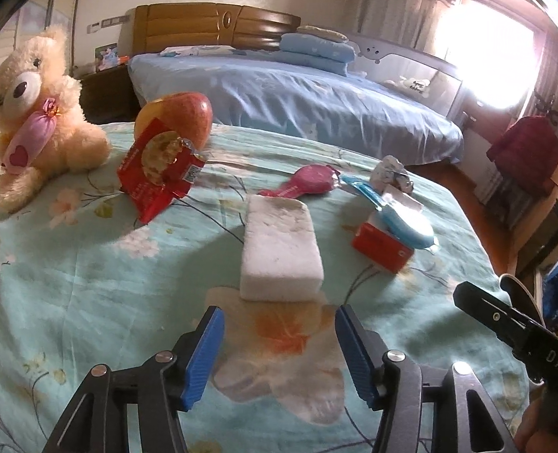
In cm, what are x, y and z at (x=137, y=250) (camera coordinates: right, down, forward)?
(-10.5, 1.6, 15.5)

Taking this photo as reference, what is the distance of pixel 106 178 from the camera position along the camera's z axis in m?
0.211

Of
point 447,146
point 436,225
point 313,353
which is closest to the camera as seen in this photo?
point 313,353

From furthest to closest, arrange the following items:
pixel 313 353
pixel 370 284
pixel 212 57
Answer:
pixel 212 57 → pixel 370 284 → pixel 313 353

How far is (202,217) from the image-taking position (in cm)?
19.1

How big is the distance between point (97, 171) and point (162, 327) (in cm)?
21.7

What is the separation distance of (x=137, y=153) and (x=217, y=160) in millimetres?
100

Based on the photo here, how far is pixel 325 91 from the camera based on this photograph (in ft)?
1.617

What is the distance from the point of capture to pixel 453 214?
0.278 m

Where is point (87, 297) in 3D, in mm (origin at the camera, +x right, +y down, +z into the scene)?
(-132, 44, 118)

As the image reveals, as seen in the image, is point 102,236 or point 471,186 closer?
point 102,236

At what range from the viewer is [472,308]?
0.107 metres

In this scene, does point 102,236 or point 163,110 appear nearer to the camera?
point 102,236

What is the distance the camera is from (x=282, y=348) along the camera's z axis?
125 millimetres

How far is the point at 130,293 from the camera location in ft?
0.428

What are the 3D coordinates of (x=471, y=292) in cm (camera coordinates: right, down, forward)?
(12.4, 3.8, 11.1)

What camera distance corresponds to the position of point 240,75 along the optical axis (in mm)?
406

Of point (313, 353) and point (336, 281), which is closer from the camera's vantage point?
point (313, 353)

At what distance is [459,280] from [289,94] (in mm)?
430

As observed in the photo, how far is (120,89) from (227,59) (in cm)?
91.7

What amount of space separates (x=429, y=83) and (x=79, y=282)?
209.5 cm

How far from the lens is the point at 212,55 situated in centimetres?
129.7

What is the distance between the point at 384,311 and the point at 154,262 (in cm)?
16.9
